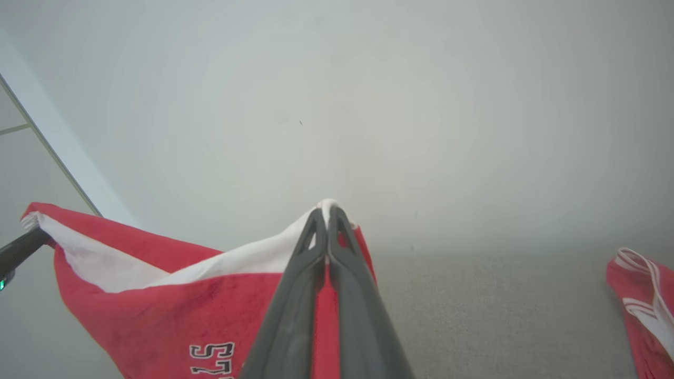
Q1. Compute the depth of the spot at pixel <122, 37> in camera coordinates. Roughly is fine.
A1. ~62 cm

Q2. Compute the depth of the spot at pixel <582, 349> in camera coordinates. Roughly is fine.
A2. ~23 cm

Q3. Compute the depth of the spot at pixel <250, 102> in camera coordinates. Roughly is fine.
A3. ~58 cm

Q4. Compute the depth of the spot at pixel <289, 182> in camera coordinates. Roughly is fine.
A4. ~64 cm

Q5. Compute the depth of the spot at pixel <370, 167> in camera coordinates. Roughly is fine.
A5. ~54 cm

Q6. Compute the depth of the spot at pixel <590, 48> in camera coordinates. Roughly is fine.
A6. ~34 cm

